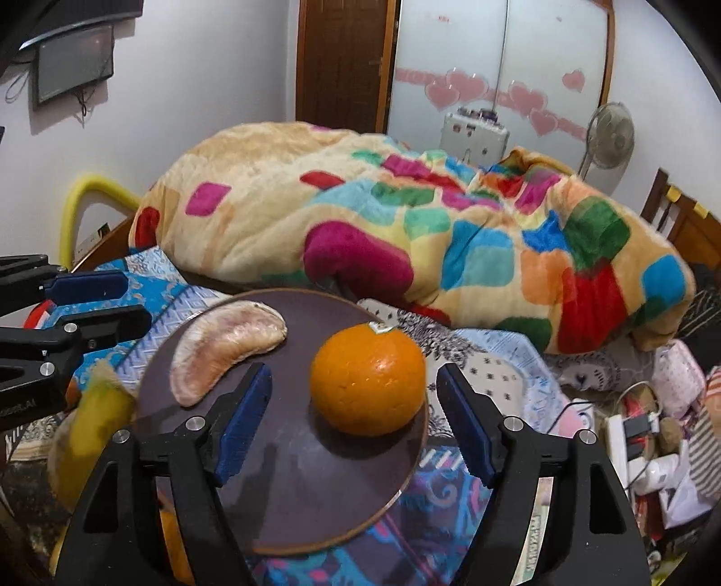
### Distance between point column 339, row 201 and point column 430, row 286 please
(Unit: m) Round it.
~0.18 m

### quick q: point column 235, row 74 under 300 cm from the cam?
yes

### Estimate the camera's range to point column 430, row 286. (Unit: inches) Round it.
~15 in

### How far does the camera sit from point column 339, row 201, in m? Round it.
~0.40 m

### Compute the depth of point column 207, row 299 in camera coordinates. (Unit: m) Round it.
~0.25 m

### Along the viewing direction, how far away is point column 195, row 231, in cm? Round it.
~44 cm

